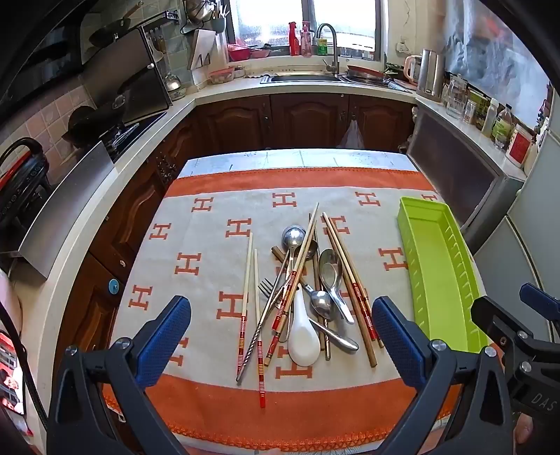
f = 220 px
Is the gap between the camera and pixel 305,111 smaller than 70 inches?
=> Yep.
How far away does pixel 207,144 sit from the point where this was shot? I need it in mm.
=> Approx. 996 millimeters.
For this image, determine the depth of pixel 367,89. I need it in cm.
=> Approx. 75.3 centimeters.
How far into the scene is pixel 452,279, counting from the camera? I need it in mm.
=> Approx. 276 millimeters.
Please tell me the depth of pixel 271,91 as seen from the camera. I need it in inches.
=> Approx. 31.3 inches.
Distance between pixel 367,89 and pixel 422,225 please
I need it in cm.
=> Approx. 77.5 centimeters.
